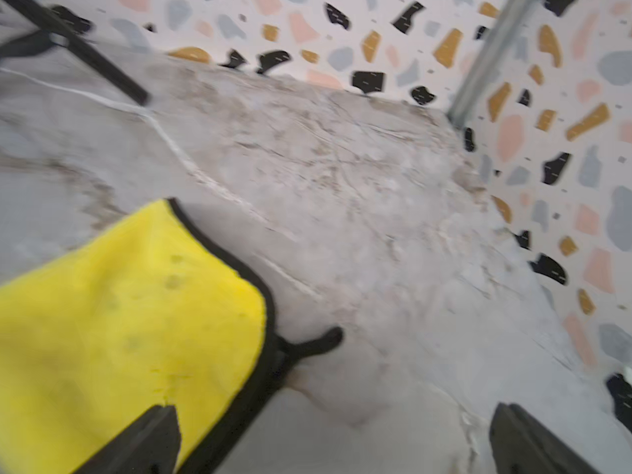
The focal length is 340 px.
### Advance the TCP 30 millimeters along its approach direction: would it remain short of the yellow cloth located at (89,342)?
yes

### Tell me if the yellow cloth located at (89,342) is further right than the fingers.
no

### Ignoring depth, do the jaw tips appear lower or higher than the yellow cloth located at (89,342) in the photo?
lower

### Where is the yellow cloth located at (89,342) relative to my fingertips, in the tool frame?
143 millimeters to the left, 52 millimeters down, 81 millimeters forward

